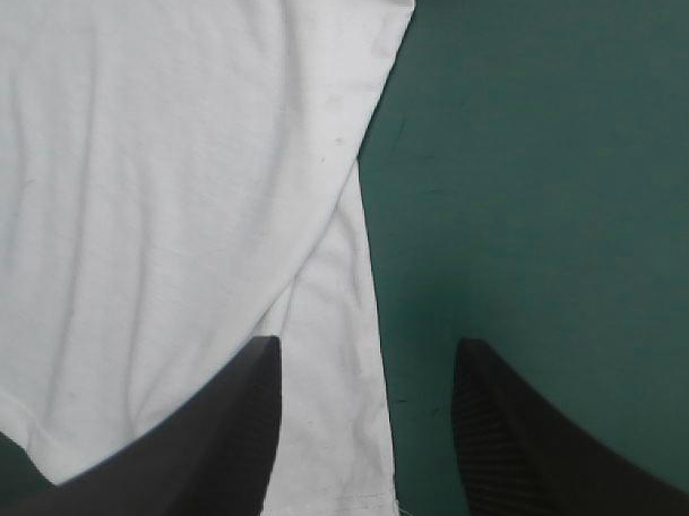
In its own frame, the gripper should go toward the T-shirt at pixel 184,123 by 11.2 cm left and 1.1 cm up.
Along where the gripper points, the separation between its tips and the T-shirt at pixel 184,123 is 25.0 cm.
